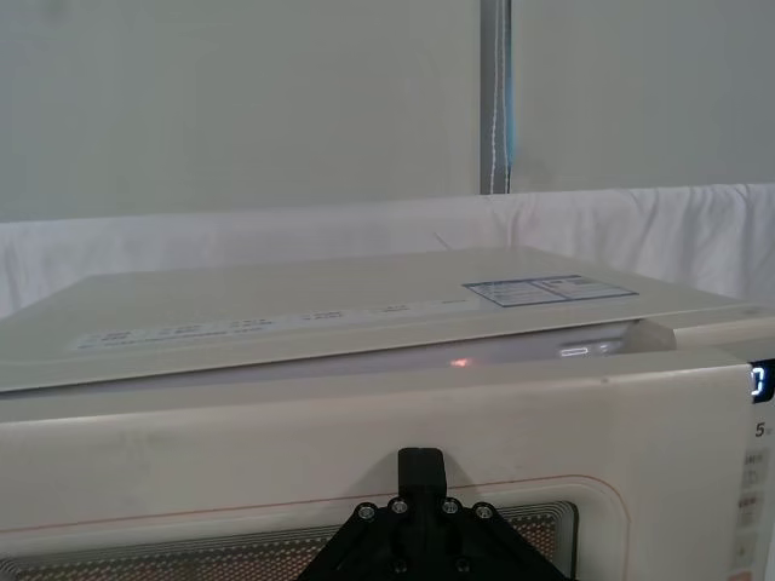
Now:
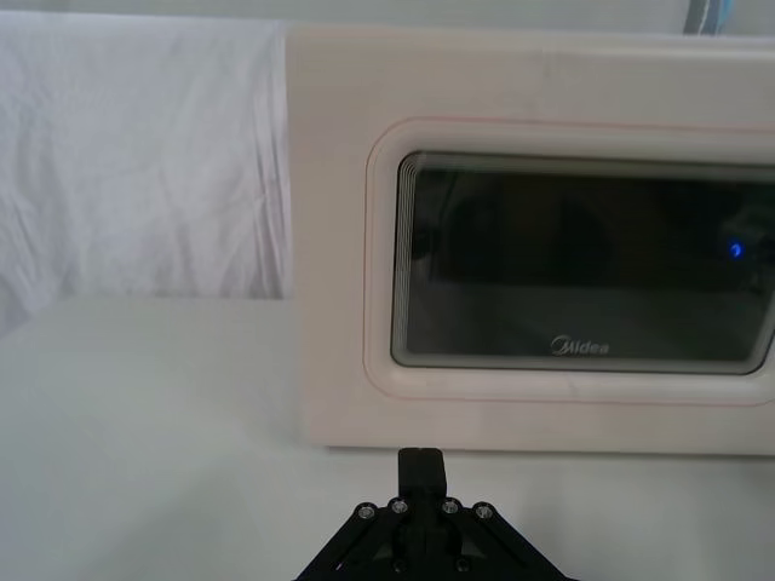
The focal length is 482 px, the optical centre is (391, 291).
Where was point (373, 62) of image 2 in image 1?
out of view
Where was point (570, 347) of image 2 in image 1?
out of view
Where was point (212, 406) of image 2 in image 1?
out of view
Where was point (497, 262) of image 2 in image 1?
out of view
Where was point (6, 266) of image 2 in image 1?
out of view
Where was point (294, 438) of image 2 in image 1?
out of view
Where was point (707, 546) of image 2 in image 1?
out of view
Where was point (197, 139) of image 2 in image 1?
out of view
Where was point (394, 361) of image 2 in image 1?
out of view
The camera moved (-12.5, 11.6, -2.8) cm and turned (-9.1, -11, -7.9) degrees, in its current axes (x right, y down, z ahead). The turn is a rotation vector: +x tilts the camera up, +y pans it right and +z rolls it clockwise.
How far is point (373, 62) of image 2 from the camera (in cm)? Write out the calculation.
In image 1: out of view, so can't triangulate
Estimated depth ≈ 21.4 cm
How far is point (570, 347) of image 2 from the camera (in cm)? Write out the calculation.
In image 1: out of view, so can't triangulate
Estimated depth ≈ 28.3 cm
